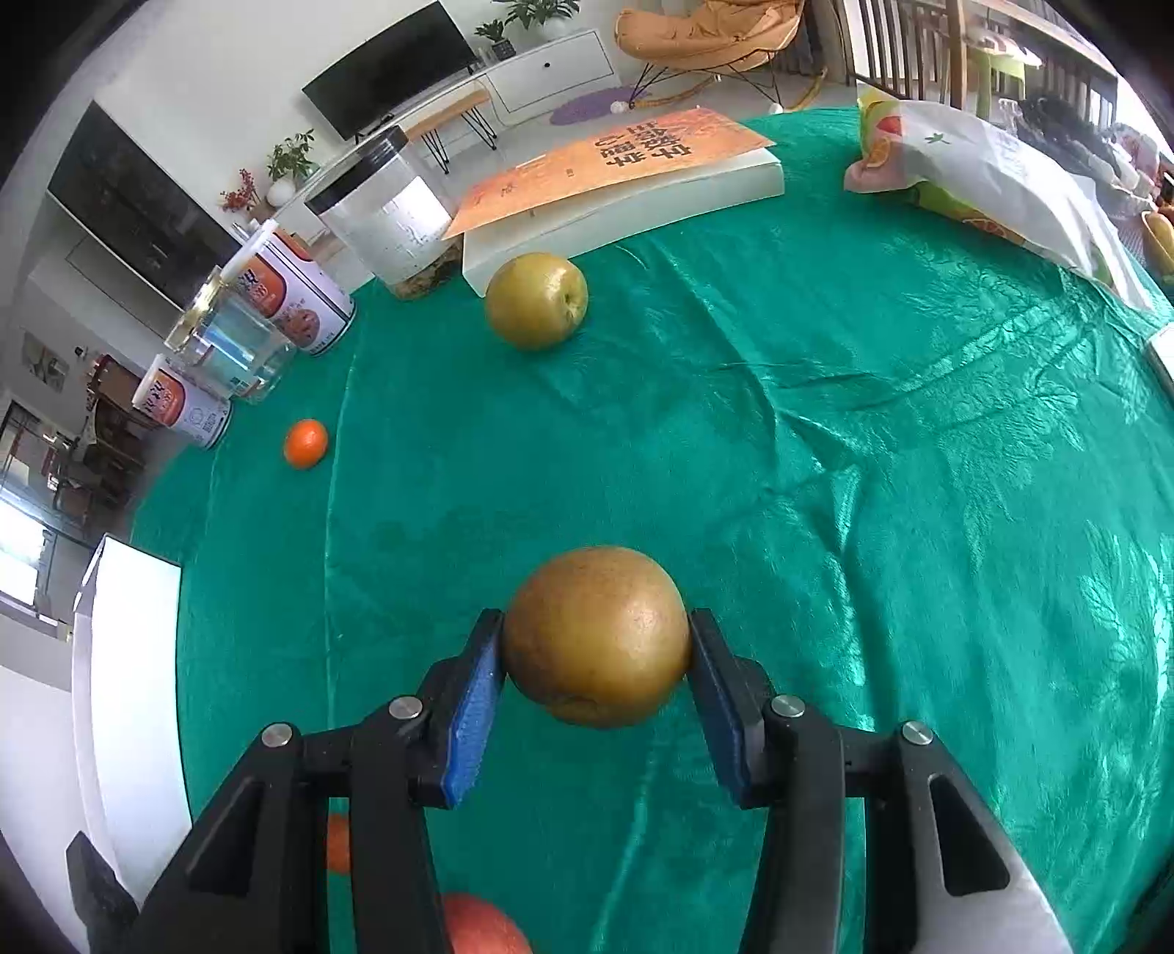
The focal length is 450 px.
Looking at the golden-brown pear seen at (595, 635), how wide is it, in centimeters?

4.5 cm.

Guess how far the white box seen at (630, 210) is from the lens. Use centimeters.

22.0 cm.

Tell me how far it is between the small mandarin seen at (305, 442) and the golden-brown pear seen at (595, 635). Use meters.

0.248 m.

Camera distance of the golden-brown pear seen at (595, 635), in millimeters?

93 mm.

